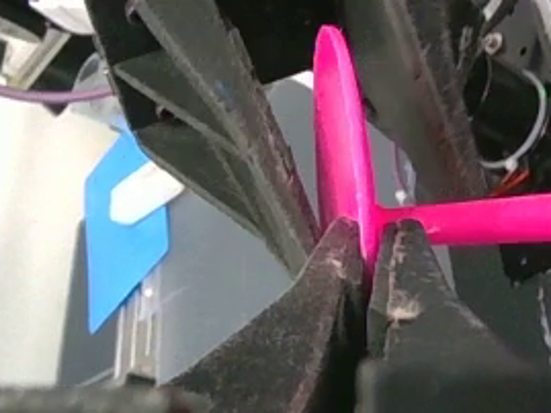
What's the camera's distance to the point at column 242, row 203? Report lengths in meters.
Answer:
~0.208 meters
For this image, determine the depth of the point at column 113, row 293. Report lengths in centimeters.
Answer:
~98.5 centimeters
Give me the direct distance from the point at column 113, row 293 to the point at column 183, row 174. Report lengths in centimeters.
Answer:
~78.3 centimeters
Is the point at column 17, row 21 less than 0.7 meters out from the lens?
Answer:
Yep
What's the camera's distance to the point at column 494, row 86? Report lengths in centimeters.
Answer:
~50.3 centimeters
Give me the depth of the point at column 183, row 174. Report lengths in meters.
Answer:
~0.221 meters
